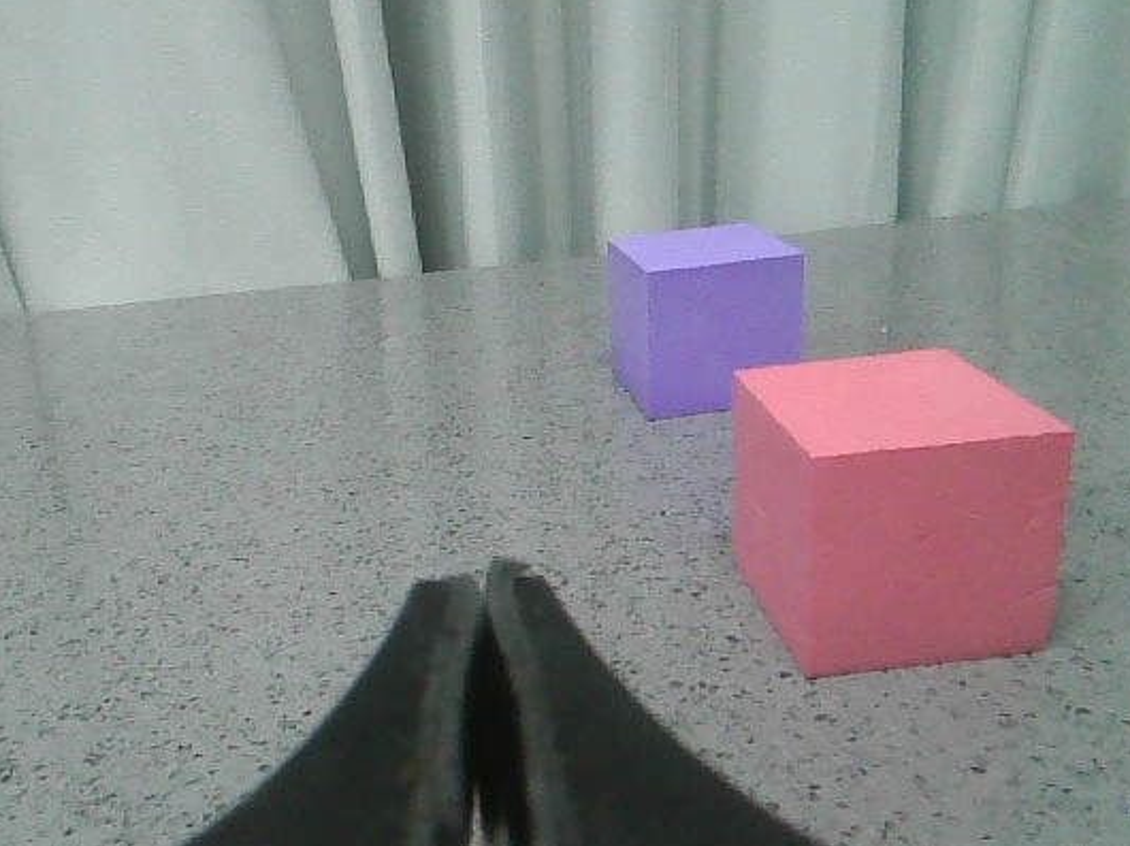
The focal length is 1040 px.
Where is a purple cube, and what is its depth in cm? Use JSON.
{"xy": [704, 301], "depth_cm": 39.0}
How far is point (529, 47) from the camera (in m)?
0.638
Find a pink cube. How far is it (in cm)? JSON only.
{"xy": [905, 482], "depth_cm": 23.4}
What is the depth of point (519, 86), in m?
0.638
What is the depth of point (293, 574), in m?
0.318
